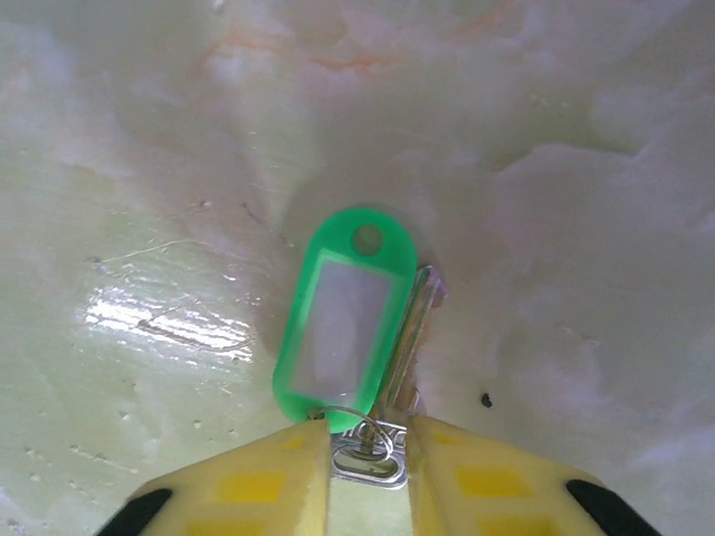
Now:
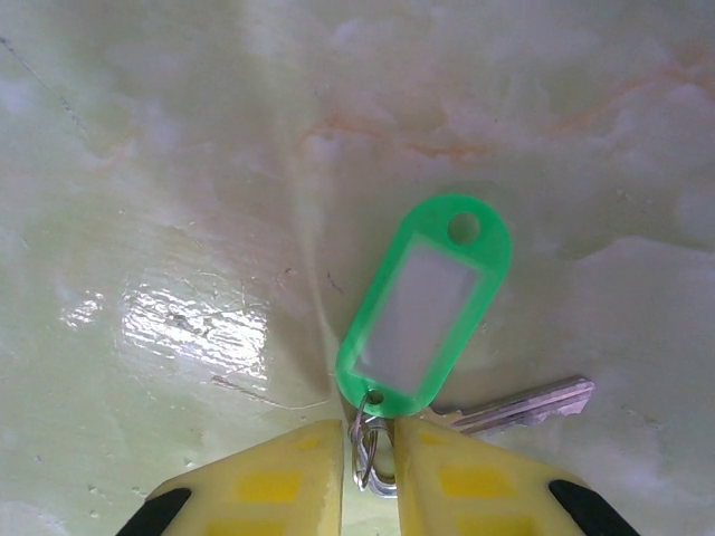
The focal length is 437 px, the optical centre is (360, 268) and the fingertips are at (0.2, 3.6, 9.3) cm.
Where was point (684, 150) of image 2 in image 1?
[594, 47]
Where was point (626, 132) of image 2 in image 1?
[534, 30]
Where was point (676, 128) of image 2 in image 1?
[584, 24]
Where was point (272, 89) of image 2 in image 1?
[164, 8]
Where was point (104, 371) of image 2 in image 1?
[25, 324]
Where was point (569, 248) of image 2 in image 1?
[488, 160]
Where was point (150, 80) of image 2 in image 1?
[34, 4]
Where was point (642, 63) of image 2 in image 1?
out of view
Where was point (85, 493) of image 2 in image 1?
[22, 455]
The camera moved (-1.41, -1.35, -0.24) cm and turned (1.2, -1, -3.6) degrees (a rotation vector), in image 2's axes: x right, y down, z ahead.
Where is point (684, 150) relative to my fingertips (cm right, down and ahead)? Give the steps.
Same point in image 1: (594, 47)
Lens distortion: small
With the camera's turn undone = (594, 47) rotated by (-1.2, 1, 3.6) degrees = (615, 72)
Disparity in y = 72 - 150 = -78 px
Pixels from centre = 72 - 268 = -196 px
Depth = (focal length * move down - pixels from centre * move ahead) / disparity = (437 * (-1.35) - (-196) * (-0.24)) / (-78) = (-589.95 - 47.04) / (-78) = -636.99 / (-78) = 8.2 cm
Right of the camera = (x - centre x) * depth / focal length = (684 - 360) * 8.2 / 437 = 6.1 cm
Down from the camera = (y - centre y) * depth / focal length = (150 - 268) * 8.2 / 437 = -2.2 cm
From the fingertips = (right, down, depth) - fingertips = (6.1, -2.2, 8.2) - (0.2, 3.6, 9.3) = (5.9, -5.8, -1.1) cm
Between the fingers? no
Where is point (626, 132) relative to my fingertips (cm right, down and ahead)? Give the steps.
Same point in image 1: (534, 30)
Lens distortion: small
With the camera's turn undone = (534, 30) rotated by (-1.2, 1, 3.6) degrees = (555, 52)
Disparity in y = 52 - 132 = -80 px
Pixels from centre = 52 - 268 = -216 px
Depth = (focal length * move down - pixels from centre * move ahead) / disparity = (437 * (-1.35) - (-216) * (-0.24)) / (-80) = (-589.95 - 51.84) / (-80) = -641.79 / (-80) = 8.0 cm
Right of the camera = (x - centre x) * depth / focal length = (626 - 360) * 8.0 / 437 = 4.9 cm
Down from the camera = (y - centre y) * depth / focal length = (132 - 268) * 8.0 / 437 = -2.5 cm
From the fingertips = (right, down, depth) - fingertips = (4.9, -2.5, 8.0) - (0.2, 3.6, 9.3) = (4.7, -6.1, -1.3) cm
Between the fingers? no
